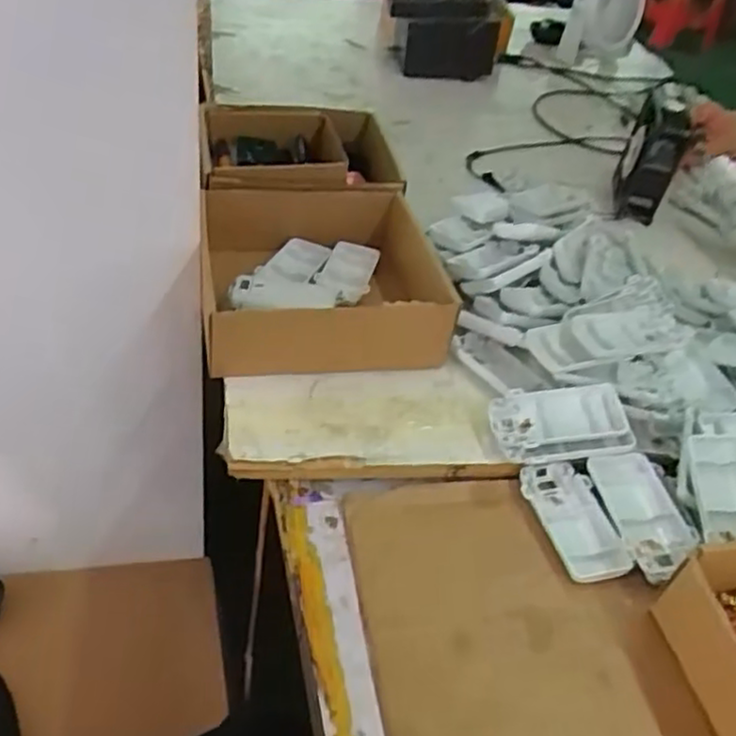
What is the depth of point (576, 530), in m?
0.51
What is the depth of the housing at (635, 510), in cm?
50.3
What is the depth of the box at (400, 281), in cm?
64.5
